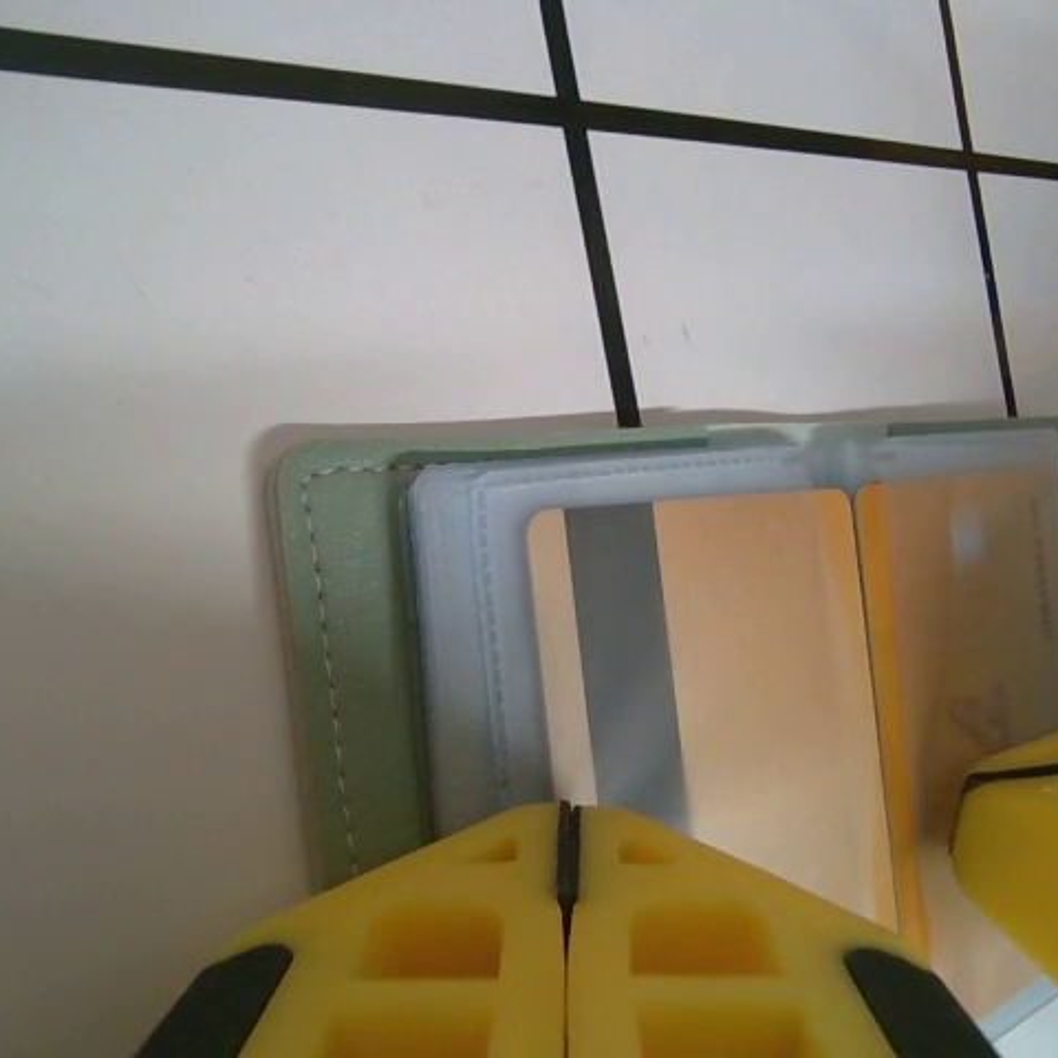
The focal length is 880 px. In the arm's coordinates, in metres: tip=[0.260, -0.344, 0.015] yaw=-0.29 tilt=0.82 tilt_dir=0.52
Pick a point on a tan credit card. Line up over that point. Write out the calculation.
Tan credit card: pixel (746, 638)
Where the gripper would land: (514, 832)
Offset right in the image ≈ 0.029 m
Offset up in the image ≈ 0.022 m
Image right, in the arm's axes = (cos(yaw), sin(yaw)) = (cos(-0.29), sin(-0.29)) = (0.958, -0.286)
Image up, in the arm's axes = (-sin(yaw), cos(yaw)) = (0.286, 0.958)
Move = offset right × image right + offset up × image up = 0.029 × (0.958, -0.286) + 0.022 × (0.286, 0.958) = (0.034, 0.013) m
Goal = tip + move = (0.260, -0.344) + (0.034, 0.013) = (0.294, -0.331) m
Distance to move = √(0.034² + 0.013²) = 0.036 m
Lined up before the move (within 0.02 m)? 0.036 ≥ 0.02, so no
